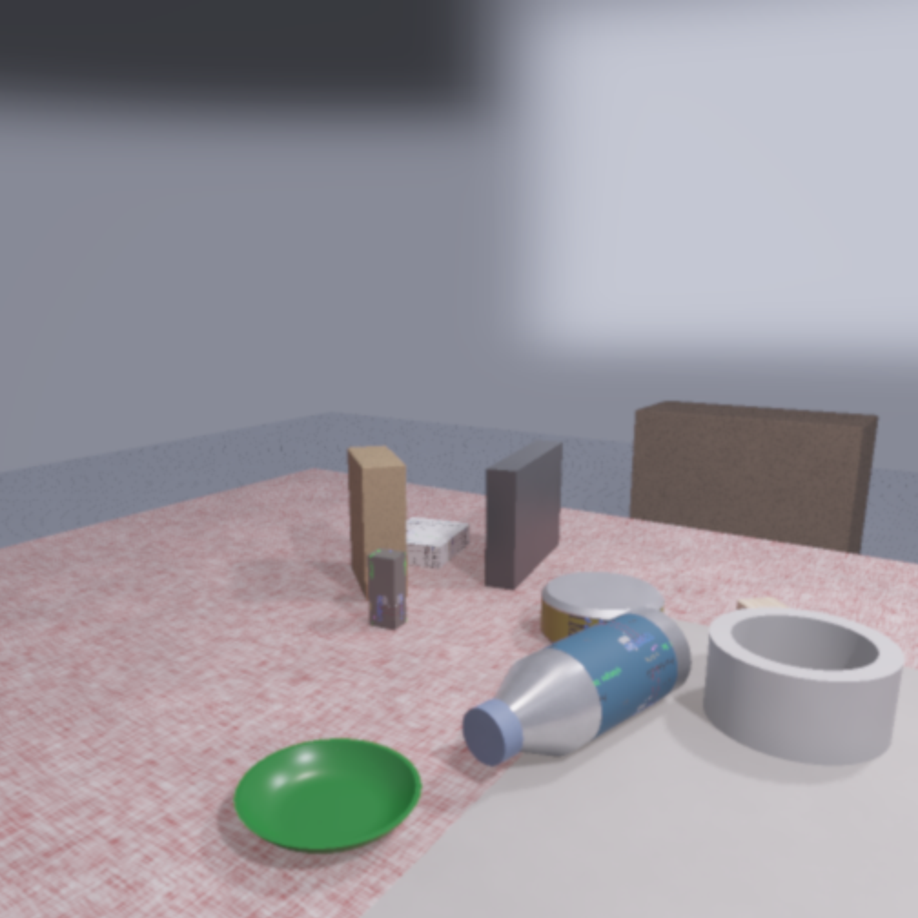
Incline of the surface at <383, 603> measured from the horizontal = 90 degrees
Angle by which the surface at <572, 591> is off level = 0 degrees
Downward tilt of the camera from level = 12 degrees
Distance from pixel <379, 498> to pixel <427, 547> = 4 in
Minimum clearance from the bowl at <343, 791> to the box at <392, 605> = 7 in
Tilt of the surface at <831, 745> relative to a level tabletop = 90 degrees
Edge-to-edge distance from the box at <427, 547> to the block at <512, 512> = 2 in
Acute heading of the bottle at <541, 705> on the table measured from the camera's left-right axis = 44 degrees
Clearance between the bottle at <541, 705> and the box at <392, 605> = 6 in
